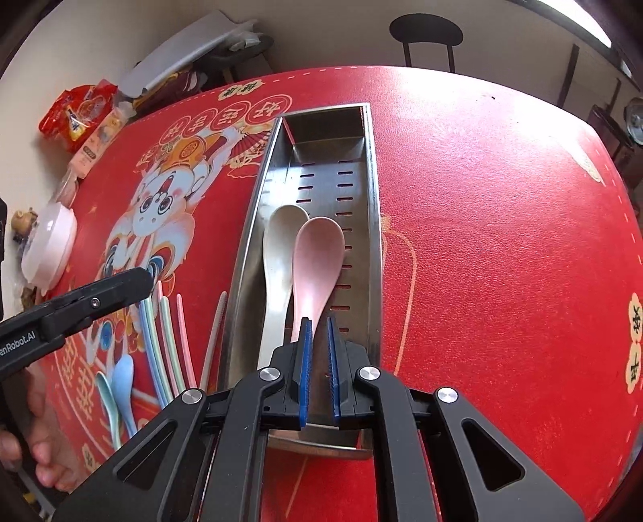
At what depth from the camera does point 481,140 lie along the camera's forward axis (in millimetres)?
206

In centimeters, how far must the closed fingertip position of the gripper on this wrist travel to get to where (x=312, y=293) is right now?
4.6

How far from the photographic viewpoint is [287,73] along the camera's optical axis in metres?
0.353

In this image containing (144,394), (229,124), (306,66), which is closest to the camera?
(144,394)

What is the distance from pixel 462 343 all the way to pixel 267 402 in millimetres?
141

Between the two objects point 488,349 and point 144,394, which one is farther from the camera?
point 144,394

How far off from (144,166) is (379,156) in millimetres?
403

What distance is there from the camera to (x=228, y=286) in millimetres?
206

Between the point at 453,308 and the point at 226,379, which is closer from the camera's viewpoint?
the point at 226,379

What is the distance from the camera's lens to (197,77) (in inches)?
24.59

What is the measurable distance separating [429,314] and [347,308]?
2.36 inches

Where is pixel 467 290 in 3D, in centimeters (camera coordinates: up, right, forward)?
(-1.7, 11.2, 15.9)

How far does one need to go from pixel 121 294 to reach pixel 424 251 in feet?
0.675

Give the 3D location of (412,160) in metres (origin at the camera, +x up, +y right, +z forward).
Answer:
(0.105, 0.094, 0.213)

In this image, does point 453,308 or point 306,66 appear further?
point 306,66

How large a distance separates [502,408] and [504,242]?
13.2 centimetres

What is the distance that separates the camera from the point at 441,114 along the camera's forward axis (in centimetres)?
23.3

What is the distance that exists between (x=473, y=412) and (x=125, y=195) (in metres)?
0.505

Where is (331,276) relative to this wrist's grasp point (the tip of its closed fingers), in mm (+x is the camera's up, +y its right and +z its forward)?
(31, 9, 48)

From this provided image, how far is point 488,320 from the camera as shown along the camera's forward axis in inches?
5.79

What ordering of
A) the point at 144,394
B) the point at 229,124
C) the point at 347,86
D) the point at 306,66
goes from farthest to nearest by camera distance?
the point at 306,66 → the point at 229,124 → the point at 347,86 → the point at 144,394

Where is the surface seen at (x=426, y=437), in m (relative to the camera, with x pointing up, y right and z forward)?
(-0.054, 0.035, 0.060)

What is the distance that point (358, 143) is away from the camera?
0.774 ft

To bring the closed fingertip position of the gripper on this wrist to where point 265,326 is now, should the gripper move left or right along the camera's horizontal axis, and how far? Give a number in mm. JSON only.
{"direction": "left", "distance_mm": 36}

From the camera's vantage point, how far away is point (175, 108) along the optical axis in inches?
16.95

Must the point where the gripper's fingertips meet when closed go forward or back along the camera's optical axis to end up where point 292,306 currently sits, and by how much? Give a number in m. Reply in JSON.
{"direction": "forward", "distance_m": 0.047}

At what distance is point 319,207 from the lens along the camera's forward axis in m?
0.214
